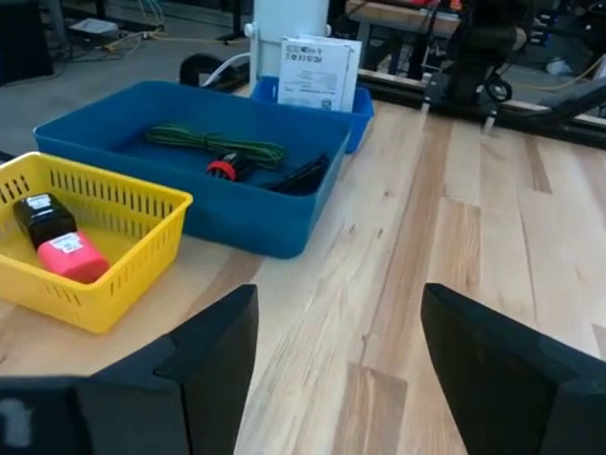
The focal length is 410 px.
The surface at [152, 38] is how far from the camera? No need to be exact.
The picture puts the surface at [152, 38] at a depth of 177 inches.
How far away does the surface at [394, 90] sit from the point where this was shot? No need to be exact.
Seen from the camera, the surface at [394, 90] lies at a depth of 29 inches.
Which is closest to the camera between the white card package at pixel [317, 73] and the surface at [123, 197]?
The white card package at pixel [317, 73] and the surface at [123, 197] differ in depth, and the closer of them is the surface at [123, 197].
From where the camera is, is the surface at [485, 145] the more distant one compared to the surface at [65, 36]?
no
